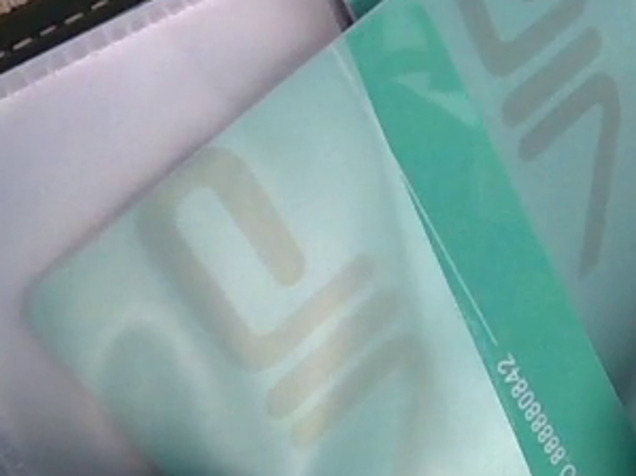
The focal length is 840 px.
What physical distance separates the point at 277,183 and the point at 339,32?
0.060 ft

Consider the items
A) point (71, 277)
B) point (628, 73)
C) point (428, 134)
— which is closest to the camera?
point (71, 277)

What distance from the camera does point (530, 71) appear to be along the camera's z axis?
0.359 ft

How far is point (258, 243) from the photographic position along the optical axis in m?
0.09

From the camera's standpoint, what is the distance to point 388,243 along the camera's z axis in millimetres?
95

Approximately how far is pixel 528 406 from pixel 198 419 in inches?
1.84

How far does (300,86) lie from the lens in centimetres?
8.7

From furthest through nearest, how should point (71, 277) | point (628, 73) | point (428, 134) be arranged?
point (628, 73) → point (428, 134) → point (71, 277)

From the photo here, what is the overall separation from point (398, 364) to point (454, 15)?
0.136 feet

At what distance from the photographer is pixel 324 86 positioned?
88 mm

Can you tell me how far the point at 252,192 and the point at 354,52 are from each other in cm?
1.9

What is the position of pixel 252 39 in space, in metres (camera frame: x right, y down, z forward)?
(-0.007, -0.020, 0.084)

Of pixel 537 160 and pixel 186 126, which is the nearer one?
pixel 186 126

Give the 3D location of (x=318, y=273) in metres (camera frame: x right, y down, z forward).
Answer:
(0.000, 0.004, 0.090)

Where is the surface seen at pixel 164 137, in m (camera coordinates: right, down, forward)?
(-0.015, -0.010, 0.080)

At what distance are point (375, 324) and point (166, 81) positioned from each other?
3.6cm

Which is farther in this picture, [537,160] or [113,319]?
[537,160]

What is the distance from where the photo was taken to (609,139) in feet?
0.39

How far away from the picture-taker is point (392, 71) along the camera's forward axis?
0.09 m

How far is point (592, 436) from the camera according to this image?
0.388 feet

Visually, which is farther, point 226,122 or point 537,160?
point 537,160

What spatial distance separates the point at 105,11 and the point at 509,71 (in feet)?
0.16

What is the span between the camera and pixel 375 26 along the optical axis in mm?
92
